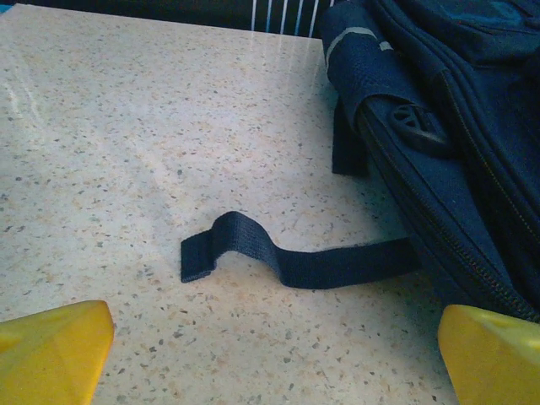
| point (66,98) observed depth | 26.3 cm |
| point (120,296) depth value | 16.4 cm |
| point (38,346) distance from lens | 6.7 cm |
